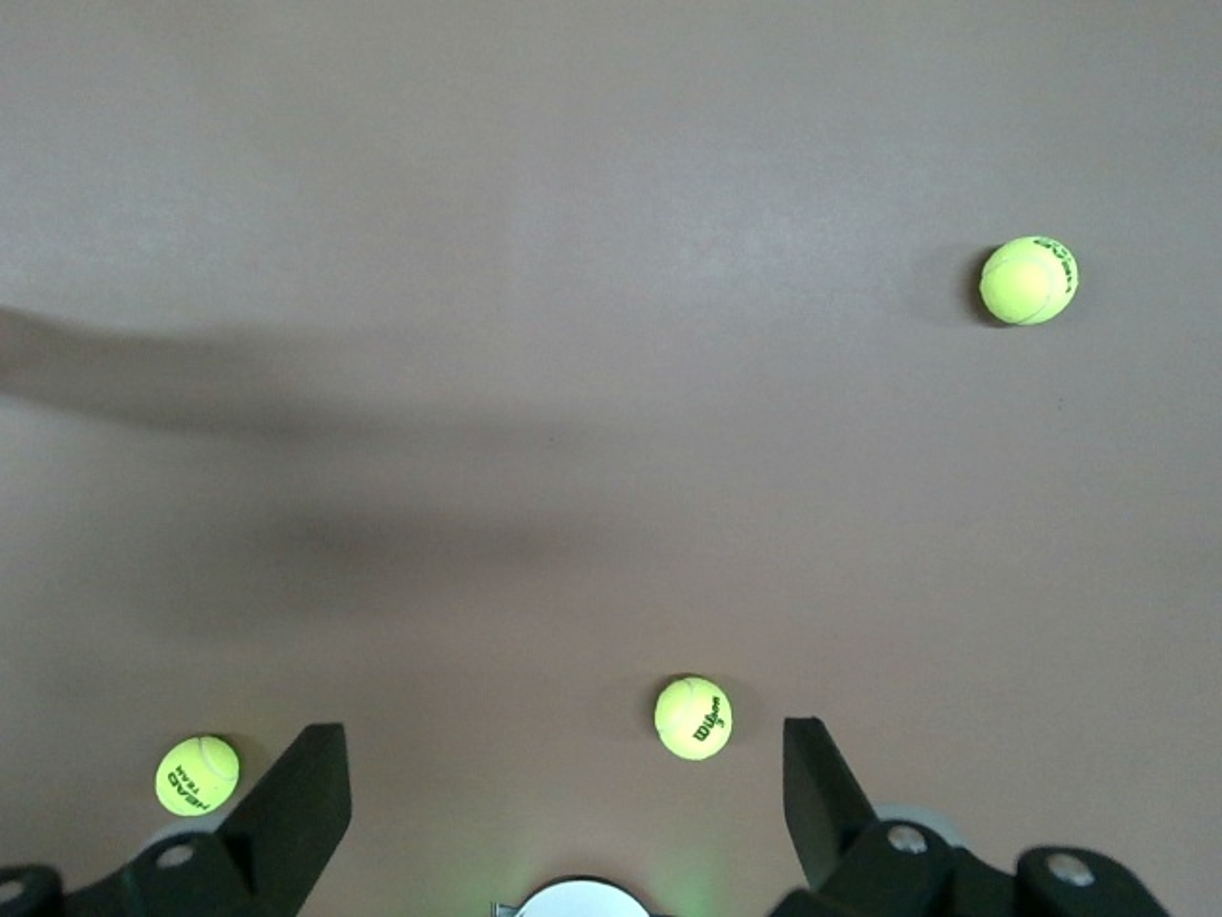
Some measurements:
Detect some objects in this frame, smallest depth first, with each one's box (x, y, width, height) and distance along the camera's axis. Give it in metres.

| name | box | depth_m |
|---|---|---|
| yellow tennis ball | [980, 237, 99, 88] | 0.550 |
| yellow tennis ball | [655, 676, 78, 84] | 0.627 |
| yellow tennis ball | [157, 736, 84, 80] | 0.655 |

